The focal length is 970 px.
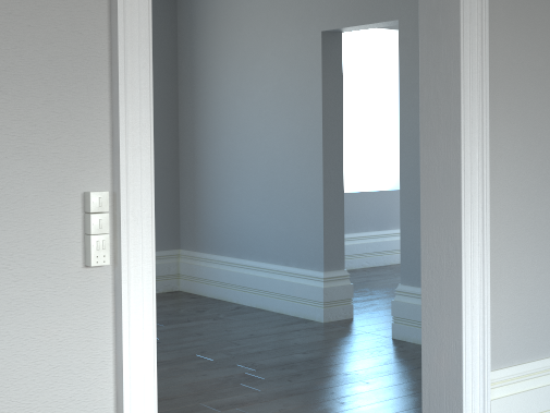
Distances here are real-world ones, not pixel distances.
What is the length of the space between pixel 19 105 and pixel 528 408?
2.50 metres

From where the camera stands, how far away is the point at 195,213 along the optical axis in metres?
8.28

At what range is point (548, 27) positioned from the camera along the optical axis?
410 cm

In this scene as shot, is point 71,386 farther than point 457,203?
No

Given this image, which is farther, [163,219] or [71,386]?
[163,219]

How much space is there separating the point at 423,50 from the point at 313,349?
2654mm

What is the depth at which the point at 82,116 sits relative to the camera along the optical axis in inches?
111

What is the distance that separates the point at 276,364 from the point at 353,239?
4139 millimetres

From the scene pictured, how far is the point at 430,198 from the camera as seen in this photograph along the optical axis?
3931 mm

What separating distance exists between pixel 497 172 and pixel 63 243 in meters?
1.91

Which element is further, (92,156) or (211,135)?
(211,135)

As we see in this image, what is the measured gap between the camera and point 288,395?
5.00 m

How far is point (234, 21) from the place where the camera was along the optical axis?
768cm

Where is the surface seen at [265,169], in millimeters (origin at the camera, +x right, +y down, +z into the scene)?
(-75, -287, 7447)

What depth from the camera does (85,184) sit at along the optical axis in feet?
9.31

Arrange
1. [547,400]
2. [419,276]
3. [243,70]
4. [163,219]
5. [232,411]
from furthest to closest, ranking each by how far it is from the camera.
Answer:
[163,219] → [243,70] → [419,276] → [232,411] → [547,400]

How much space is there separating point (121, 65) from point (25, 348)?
2.80 feet

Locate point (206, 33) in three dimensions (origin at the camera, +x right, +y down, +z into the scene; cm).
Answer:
(-57, -145, 801)

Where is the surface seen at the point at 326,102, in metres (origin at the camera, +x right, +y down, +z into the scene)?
(0.37, -0.74, 6.88)

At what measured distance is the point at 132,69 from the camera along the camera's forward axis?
2887 mm

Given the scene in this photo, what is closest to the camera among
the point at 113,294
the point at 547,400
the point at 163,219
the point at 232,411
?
the point at 113,294

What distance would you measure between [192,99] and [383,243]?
2799 mm

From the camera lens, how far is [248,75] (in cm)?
756
